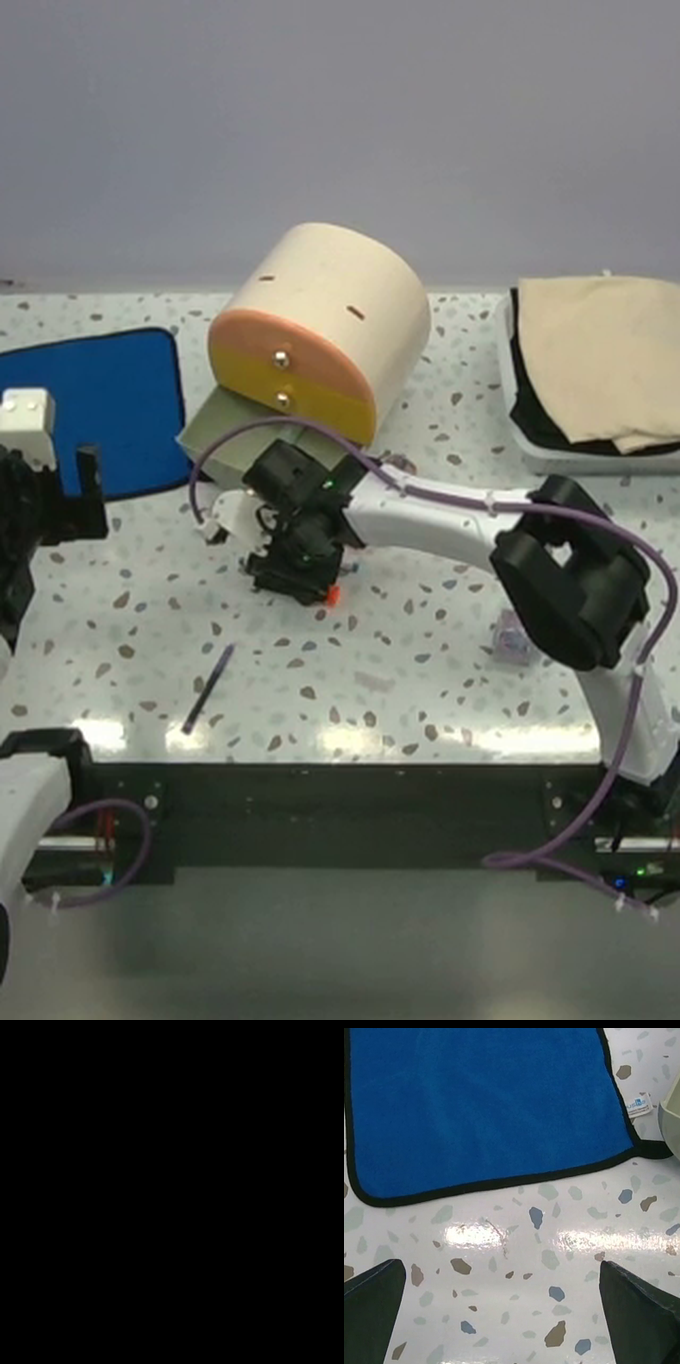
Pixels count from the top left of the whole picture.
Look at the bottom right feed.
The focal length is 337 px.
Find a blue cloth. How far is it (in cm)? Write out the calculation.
Position in the image: (480, 1087)
Endpoints: (345, 1105), (621, 1094)
Size in pixels = sqrt((621 - 345)^2 + (1105 - 1094)^2) = 276 px
Physical size: about 28.8 cm
Distance = focal length * physical size / size in pixels = 337 * 28.8 / 276 = 35.2 cm
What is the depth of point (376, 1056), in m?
0.36
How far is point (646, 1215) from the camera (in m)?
0.32
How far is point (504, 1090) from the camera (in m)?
0.35
